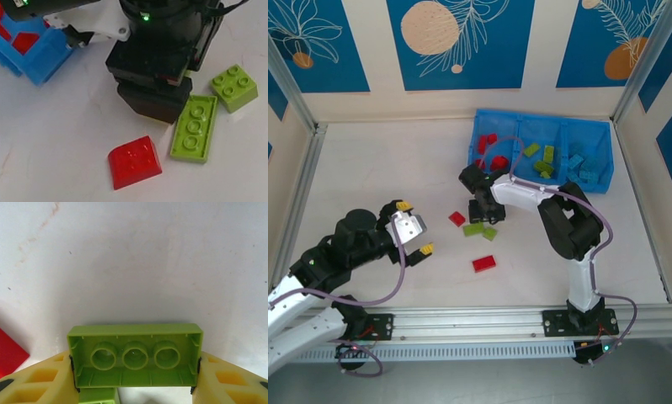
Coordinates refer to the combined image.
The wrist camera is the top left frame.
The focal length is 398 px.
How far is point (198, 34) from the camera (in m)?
0.303
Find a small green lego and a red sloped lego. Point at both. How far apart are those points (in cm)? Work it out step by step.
Small green lego: at (235, 87), depth ≈ 35.9 cm
Red sloped lego: at (135, 161), depth ≈ 35.6 cm
Gap in the image plane ≈ 11.2 cm
Depth gap = 35.9 − 35.6 = 0.3 cm
Total distance = √(gap in the image plane² + depth gap²) = √(11.2² + 0.3²) = 11.2 cm
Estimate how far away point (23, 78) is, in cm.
48.9
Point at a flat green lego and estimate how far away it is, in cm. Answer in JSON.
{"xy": [193, 127], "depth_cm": 36.0}
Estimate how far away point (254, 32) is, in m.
0.406
